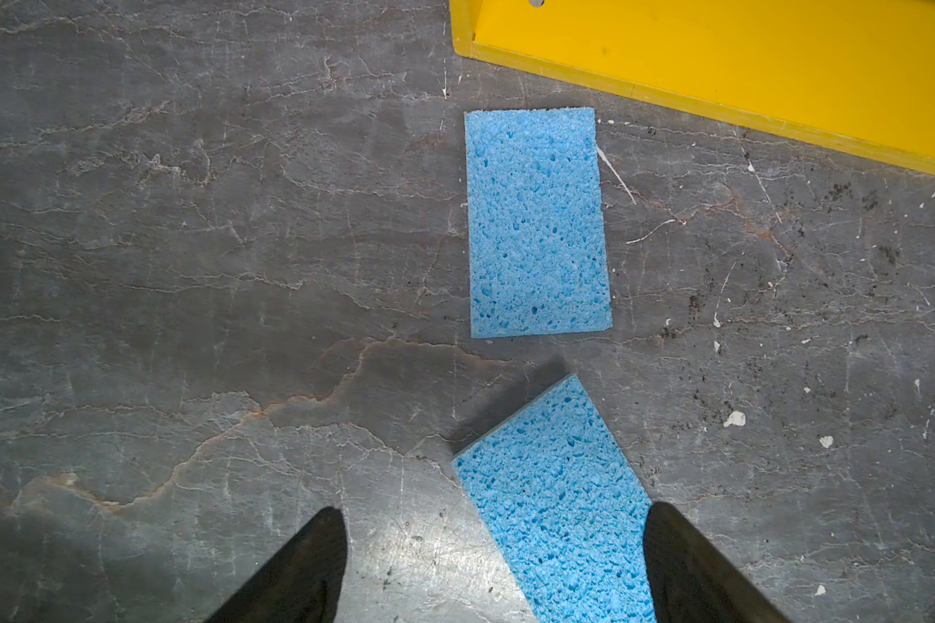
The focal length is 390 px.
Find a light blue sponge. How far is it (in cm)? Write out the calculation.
Position in the image: (556, 493)
Edges: (512, 571), (647, 496)
Apparent size = √((647 - 512)² + (571 - 496)²) = 154 px
Real size ≈ 7.5 cm
Depth = focal length × real size / apparent size = 390 × 7.5 / 154 = 19.0 cm
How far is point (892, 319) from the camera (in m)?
0.227
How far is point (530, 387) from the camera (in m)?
0.216
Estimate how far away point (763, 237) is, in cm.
23.1
